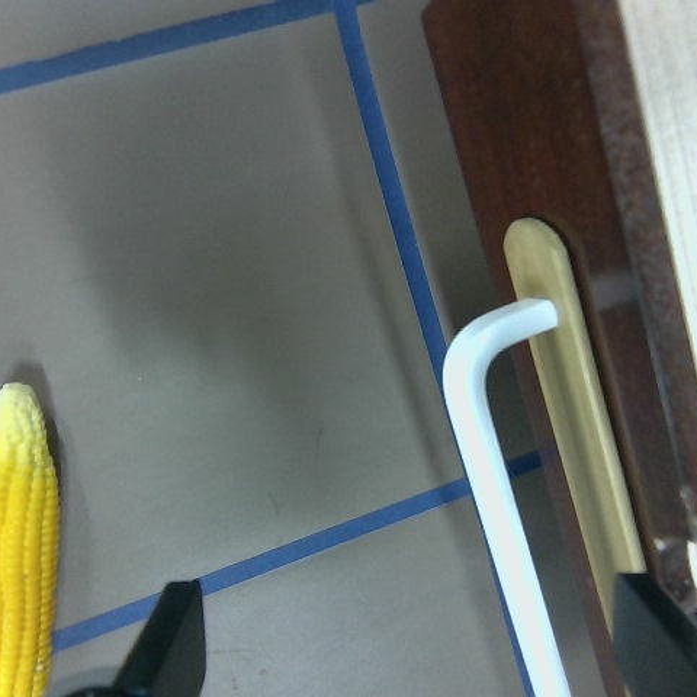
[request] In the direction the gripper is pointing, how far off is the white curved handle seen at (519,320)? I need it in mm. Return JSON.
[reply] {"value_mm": 34}
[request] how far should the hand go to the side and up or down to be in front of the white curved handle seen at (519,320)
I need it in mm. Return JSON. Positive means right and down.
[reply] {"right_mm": 34, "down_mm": -63}
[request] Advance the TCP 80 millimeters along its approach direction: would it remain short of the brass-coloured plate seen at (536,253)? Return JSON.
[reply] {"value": false}
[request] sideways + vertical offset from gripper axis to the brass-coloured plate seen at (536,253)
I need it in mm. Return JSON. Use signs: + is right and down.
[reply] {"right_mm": 41, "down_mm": -81}
